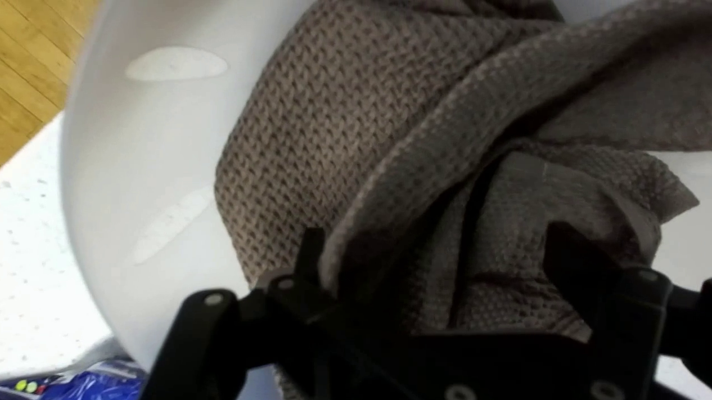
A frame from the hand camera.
Prompt: Distance between the spot at (115, 278) and the cloth near (355, 109) please
Answer in millimeters. No need to be exact.
Response: 90 millimeters

Prompt: Find which of the cloth near (355, 109) and the spot at (115, 278) lies farther from the camera.
Response: the cloth near (355, 109)

Prompt: Compared with the spot at (672, 293), is the spot at (285, 166) farther from the camera?
Response: yes

